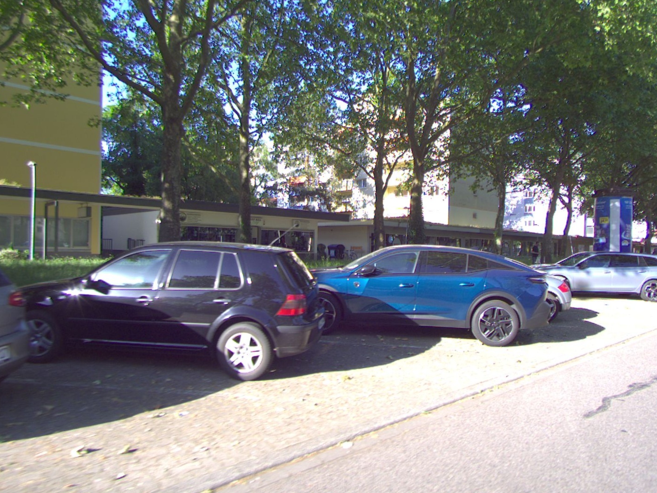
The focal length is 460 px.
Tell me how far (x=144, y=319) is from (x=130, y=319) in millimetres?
158

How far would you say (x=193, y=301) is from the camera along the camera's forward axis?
5031 millimetres

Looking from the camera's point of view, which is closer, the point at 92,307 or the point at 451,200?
the point at 92,307

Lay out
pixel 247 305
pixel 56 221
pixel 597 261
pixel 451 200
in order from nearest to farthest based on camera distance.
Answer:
pixel 247 305
pixel 597 261
pixel 56 221
pixel 451 200

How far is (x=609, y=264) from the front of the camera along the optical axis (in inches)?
576

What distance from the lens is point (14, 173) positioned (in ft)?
77.0

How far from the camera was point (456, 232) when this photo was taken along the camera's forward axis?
162 ft

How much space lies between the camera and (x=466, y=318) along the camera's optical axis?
7308mm

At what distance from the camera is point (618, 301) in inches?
518

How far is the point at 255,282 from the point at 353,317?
8.89ft

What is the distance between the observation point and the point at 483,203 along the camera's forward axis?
57.3 m

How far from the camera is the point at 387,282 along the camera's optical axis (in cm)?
739

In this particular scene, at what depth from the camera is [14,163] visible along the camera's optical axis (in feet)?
77.0

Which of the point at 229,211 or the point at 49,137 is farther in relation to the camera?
the point at 229,211

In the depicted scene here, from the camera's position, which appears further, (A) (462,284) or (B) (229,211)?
(B) (229,211)

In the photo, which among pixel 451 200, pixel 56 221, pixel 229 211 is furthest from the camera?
pixel 451 200

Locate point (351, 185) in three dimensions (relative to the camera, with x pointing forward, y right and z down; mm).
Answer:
(61146, 3012, -7752)

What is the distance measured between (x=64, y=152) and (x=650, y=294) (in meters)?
27.4

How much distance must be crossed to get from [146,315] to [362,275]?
354 cm

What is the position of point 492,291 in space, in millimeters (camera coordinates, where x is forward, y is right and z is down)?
(7204, 2540, 673)

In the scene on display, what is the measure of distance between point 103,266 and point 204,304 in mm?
1330

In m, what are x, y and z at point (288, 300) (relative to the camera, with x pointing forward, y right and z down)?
(5.05, -0.44, 0.56)

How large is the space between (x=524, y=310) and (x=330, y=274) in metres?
3.04
